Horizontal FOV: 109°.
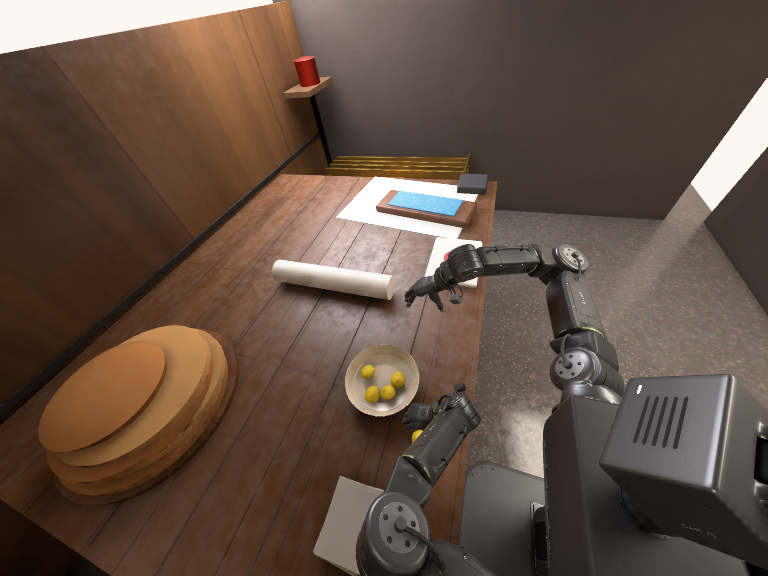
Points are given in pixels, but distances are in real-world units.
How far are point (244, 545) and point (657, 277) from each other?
9.539 ft

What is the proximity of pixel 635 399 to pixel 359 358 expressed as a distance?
83.2 cm

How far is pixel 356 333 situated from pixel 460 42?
2.30 meters

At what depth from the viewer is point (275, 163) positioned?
229.5 cm

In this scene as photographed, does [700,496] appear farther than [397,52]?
No

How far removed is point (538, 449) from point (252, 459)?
140.0 cm

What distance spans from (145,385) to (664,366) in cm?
259.3

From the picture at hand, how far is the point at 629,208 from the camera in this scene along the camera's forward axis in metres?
2.53

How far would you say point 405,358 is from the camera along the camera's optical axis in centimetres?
102.4

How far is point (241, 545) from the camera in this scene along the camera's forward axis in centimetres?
75.1

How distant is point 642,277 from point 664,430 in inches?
99.99

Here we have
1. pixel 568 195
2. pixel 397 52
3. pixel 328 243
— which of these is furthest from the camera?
pixel 568 195

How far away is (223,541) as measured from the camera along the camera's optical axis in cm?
76.1

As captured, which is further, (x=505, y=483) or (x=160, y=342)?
(x=505, y=483)

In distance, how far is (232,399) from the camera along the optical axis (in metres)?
1.03

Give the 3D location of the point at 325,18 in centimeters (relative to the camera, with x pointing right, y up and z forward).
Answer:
(-46.3, 213.3, 219.5)

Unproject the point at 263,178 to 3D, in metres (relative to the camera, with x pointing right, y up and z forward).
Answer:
(-0.954, 0.867, 2.196)

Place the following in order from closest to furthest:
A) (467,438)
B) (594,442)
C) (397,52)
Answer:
(594,442), (467,438), (397,52)

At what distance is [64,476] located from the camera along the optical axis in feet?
2.72

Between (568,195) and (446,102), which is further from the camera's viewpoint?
(568,195)

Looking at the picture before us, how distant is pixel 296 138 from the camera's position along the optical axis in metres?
2.49

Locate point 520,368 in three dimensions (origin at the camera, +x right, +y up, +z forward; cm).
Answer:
(87.0, -51.3, 176.8)

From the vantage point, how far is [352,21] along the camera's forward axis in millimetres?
2158
